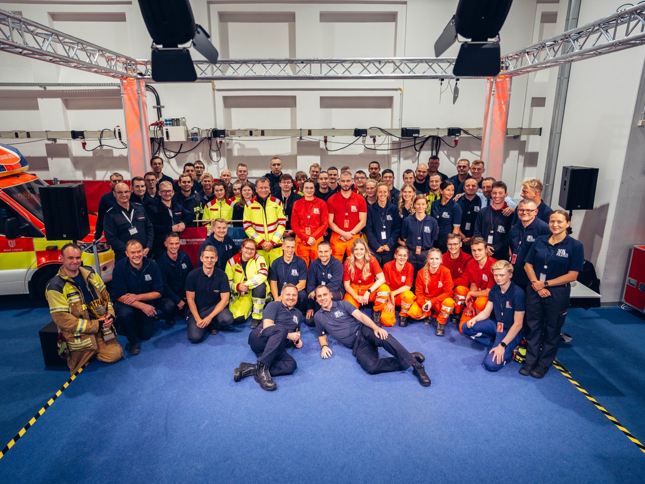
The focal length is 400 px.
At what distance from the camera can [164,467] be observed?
3.24m

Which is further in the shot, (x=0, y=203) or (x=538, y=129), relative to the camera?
(x=538, y=129)

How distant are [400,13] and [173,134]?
19.0 feet

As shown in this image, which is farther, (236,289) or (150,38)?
(150,38)

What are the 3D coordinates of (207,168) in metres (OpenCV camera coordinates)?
(-2.83, -1.81, 9.70)

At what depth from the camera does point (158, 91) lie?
29.9 feet

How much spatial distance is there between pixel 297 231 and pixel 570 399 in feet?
12.9

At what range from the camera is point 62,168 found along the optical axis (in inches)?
372

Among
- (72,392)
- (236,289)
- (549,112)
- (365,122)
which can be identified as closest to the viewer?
(72,392)

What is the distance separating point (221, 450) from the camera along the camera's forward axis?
3.43 metres

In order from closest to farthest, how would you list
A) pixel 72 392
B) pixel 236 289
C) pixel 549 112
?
1. pixel 72 392
2. pixel 236 289
3. pixel 549 112

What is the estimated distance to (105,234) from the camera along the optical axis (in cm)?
553

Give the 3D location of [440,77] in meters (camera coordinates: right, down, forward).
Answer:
(1.99, -2.78, 6.76)

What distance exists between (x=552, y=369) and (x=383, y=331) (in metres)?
2.04

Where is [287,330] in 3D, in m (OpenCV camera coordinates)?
(-0.40, 1.02, 4.55)

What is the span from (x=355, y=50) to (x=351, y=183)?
488 cm

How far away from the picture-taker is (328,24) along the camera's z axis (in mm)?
9132

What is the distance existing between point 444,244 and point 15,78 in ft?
33.1

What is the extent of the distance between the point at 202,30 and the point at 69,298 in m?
3.43

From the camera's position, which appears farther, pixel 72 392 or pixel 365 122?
pixel 365 122

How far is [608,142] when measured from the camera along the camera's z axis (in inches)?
246

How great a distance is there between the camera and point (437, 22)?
909 cm

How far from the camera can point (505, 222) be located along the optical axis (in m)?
5.64
